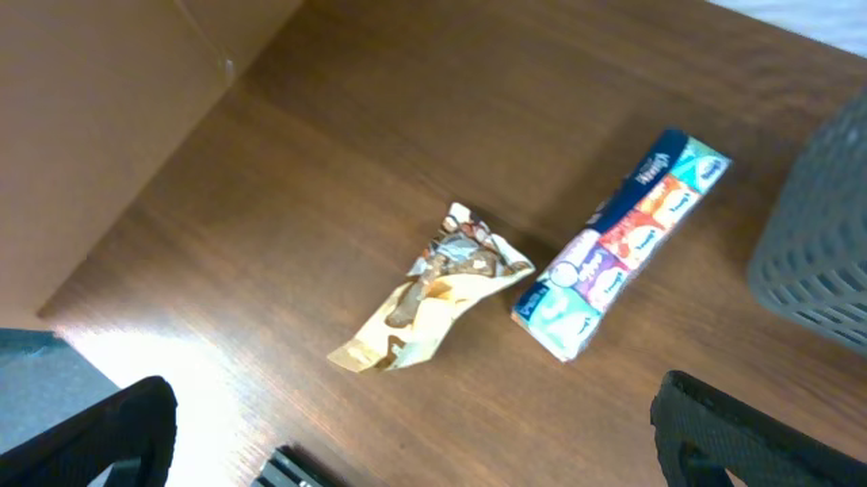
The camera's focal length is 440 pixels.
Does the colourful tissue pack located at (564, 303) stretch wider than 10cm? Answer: No
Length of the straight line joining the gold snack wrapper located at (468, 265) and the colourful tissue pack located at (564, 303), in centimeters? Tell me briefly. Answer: Around 9.9cm, point to point.
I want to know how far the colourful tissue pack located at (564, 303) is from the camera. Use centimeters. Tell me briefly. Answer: 41.4cm.
